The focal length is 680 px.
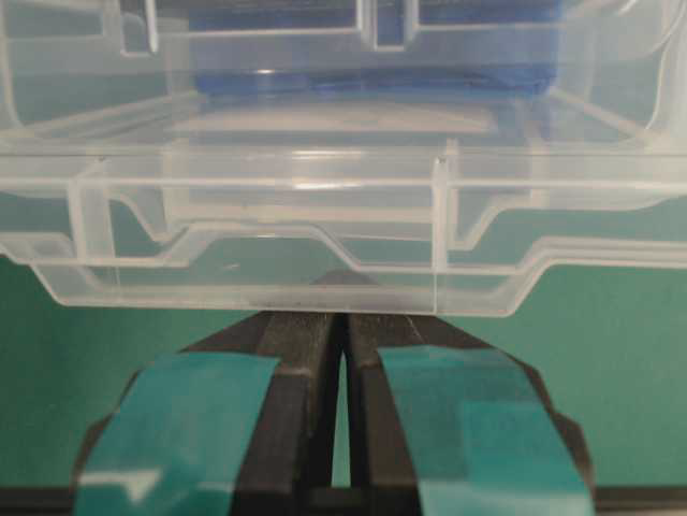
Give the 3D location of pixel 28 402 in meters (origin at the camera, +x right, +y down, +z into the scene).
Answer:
(-0.172, 0.085, 0.386)

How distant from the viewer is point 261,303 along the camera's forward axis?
118mm

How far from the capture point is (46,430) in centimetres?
38.8

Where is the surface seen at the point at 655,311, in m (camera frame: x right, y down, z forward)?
(0.152, 0.027, 0.320)

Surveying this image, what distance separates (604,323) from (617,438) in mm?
61

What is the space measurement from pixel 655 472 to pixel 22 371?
0.341 m

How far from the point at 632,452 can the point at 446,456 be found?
31.5 centimetres

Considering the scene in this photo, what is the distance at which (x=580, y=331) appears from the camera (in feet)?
1.076

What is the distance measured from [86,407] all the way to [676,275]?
313mm

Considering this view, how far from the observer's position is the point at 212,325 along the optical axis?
0.355 m

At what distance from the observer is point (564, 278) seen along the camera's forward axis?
0.322 meters

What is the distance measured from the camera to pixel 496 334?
0.334 m

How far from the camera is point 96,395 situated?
14.86 inches

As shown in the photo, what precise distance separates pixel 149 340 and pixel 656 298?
0.254 metres

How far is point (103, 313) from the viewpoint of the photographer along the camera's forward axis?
0.364m

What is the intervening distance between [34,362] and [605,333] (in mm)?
302

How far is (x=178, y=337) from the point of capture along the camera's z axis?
14.20 inches

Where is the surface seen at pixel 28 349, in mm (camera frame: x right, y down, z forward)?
(-168, 53, 377)
